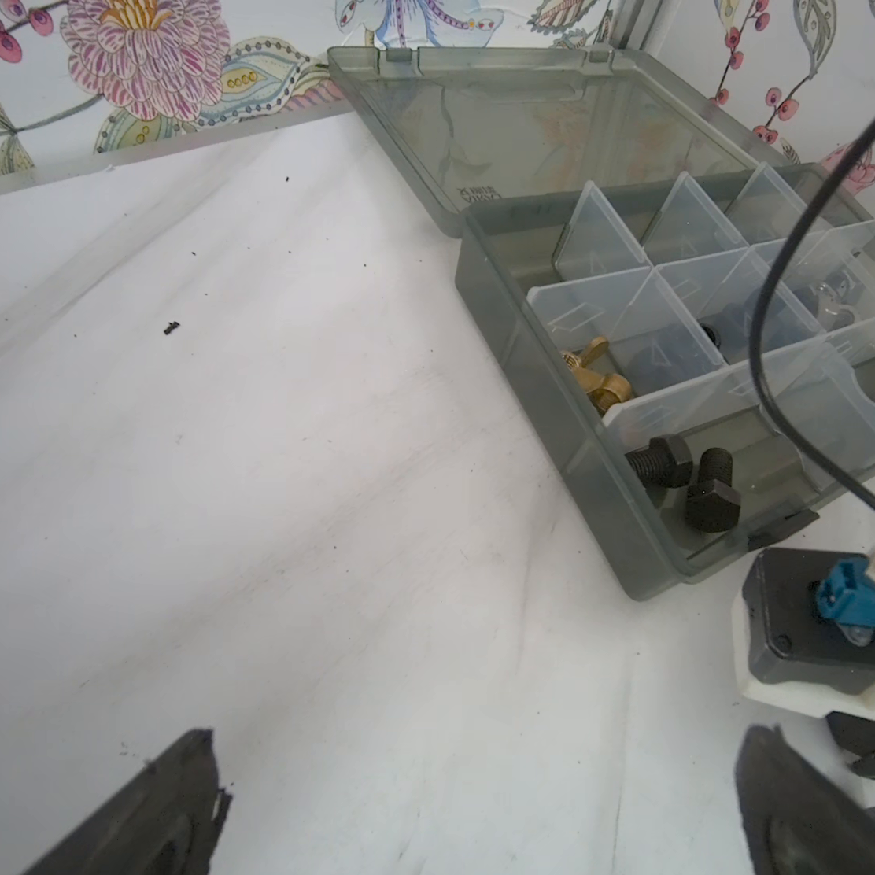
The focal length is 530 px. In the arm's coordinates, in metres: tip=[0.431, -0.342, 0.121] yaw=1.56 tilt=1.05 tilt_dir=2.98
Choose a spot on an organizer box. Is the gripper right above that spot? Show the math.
Organizer box: pixel (595, 473)
Where the gripper would land: (404, 787)
Gap right in the image ≈ 0.070 m
Gap up in the image ≈ 0.107 m
Image right, in the arm's axes = (cos(yaw), sin(yaw)) = (cos(1.56), sin(1.56)) = (0.011, 1.000)
Image up, in the arm's axes = (-sin(yaw), cos(yaw)) = (-1.000, 0.011)
Move = gap right × image right + gap up × image up = 0.070 × (0.011, 1.000) + 0.107 × (-1.000, 0.011) = (-0.106, 0.071) m
Target = tip + move = (0.431, -0.342) + (-0.106, 0.071) = (0.325, -0.271) m
Length of the move = √((-0.106)² + 0.071²) = 0.128 m
Lined up (within 0.02 m)? 0.128 ≥ 0.02, so no
